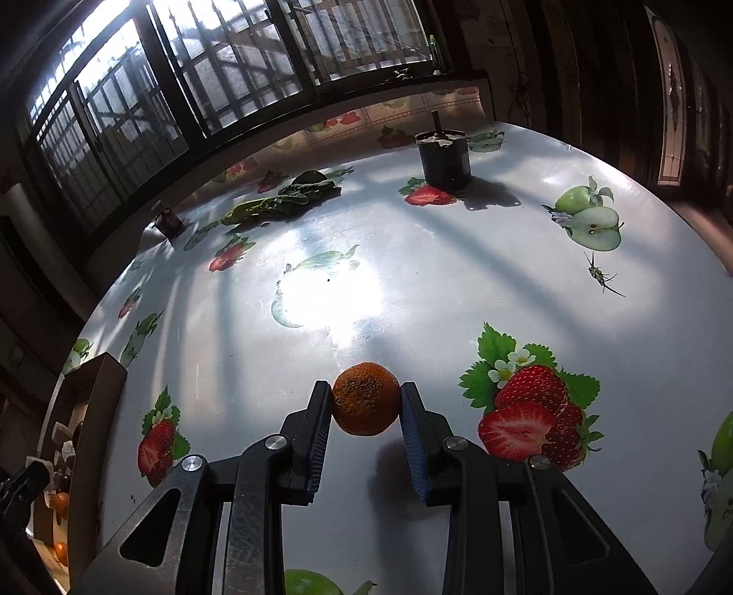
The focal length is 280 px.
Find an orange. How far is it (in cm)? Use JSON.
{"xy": [365, 403], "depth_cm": 11.0}
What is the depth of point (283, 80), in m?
0.91
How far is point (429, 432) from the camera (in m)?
0.08
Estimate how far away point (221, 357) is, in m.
0.21
